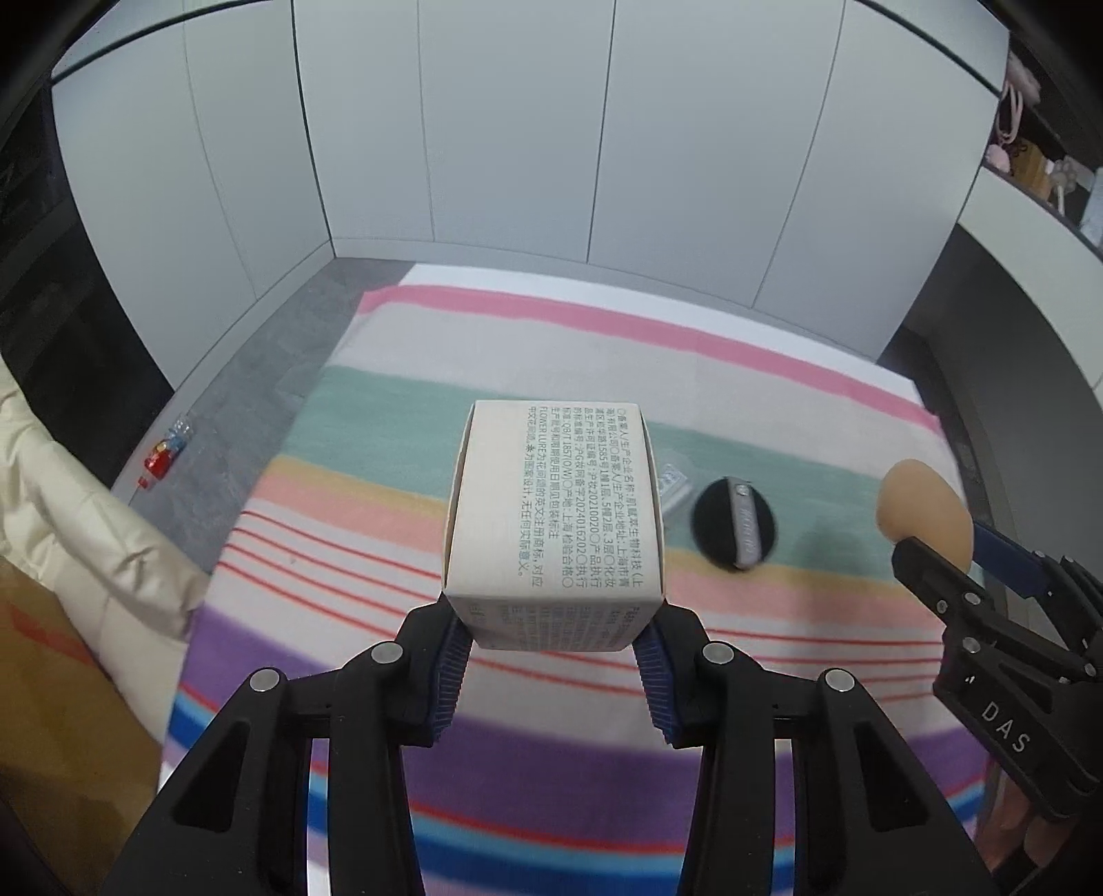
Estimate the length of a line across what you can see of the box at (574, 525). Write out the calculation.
Real size ~ 4.6 cm
Endpoints: (447, 524), (661, 527)
Size in pixels = sqrt((661 - 447)**2 + (527 - 524)**2) = 214 px
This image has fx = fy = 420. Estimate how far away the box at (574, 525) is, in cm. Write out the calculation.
Distance = focal length * real size / size in pixels = 420 * 4.6 / 214 = 9.0 cm
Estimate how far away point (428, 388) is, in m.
0.277
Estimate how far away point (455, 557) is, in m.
0.084
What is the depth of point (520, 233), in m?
1.036
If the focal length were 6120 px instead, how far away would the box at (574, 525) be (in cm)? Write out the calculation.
Distance = focal length * real size / size in pixels = 6120 * 4.6 / 214 = 131.6 cm
